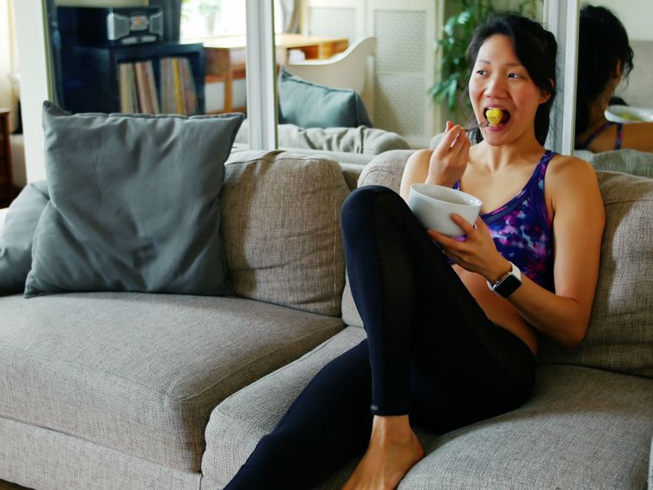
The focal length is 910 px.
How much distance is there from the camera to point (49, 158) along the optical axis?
7.78 feet

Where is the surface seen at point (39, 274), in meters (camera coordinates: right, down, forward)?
(-0.73, 0.08, 2.31)

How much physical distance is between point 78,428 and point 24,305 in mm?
438

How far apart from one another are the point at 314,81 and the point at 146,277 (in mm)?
890

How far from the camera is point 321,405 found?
1.62m

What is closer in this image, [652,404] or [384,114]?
[652,404]

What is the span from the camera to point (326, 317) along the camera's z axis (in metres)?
2.23

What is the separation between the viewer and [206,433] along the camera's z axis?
1757mm

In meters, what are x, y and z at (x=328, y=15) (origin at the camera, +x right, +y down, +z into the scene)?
(0.01, -0.69, 2.73)

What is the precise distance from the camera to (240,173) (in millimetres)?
2338

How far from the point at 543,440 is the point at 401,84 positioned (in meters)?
1.42

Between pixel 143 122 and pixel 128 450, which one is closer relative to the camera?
pixel 128 450

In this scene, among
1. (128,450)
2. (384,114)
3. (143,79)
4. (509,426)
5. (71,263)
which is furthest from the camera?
(143,79)

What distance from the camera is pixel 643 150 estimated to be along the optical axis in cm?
221

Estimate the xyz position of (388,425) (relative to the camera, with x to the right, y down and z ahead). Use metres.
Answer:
(0.11, 0.31, 1.55)

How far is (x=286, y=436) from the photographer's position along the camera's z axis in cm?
155

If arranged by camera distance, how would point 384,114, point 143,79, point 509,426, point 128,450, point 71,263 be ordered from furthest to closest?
point 143,79 > point 384,114 > point 71,263 > point 128,450 > point 509,426

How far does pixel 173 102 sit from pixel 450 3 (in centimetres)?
109

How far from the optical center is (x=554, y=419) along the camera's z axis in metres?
1.60

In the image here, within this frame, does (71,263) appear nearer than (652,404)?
No

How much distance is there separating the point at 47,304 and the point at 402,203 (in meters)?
1.08

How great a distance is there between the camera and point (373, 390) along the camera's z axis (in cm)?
158

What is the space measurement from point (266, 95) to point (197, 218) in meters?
0.78
